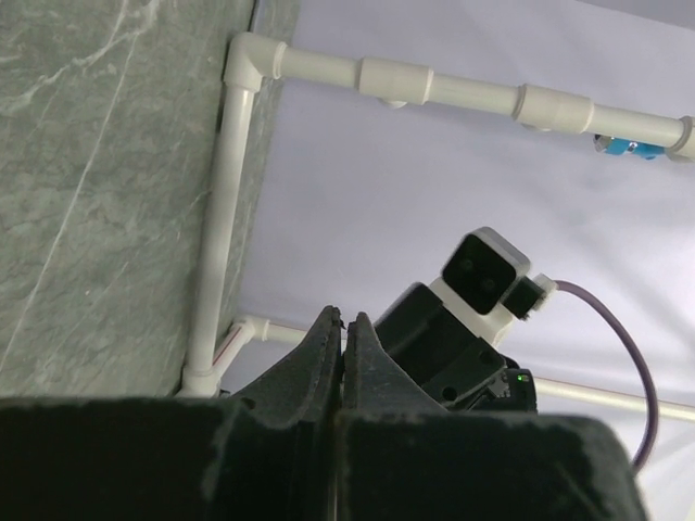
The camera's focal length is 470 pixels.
How much distance separates the camera from point (312,53)?
a) 4.0 inches
b) 35.0 inches
c) 8.2 inches
d) 16.9 inches
d) 16.9 inches
If you measured straight from point (571,22) to point (661,119) with a ruler, what would you get?
a) 30.4 inches
b) 6.4 inches
c) 14.0 inches
c) 14.0 inches
the camera and point (289,127) more than 20 inches apart?
a) Yes
b) No
a) Yes
How much distance separates the camera from point (474,250)?
a) 21.6 inches
b) 41.7 inches
c) 11.1 inches
d) 80.7 inches
c) 11.1 inches
Work out how far point (571,22) is from the camera's viewpoint.
a) 13.8 inches
b) 26.5 inches
b) 26.5 inches
